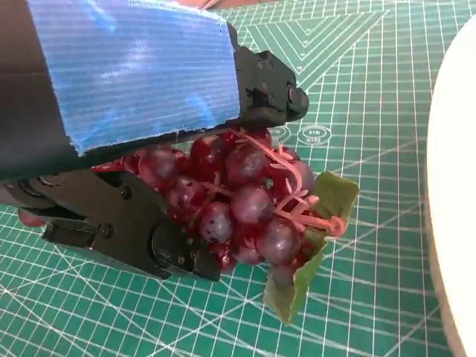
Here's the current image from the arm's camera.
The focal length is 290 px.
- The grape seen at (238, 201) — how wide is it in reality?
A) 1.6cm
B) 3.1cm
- A
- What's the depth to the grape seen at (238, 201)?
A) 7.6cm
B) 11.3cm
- B
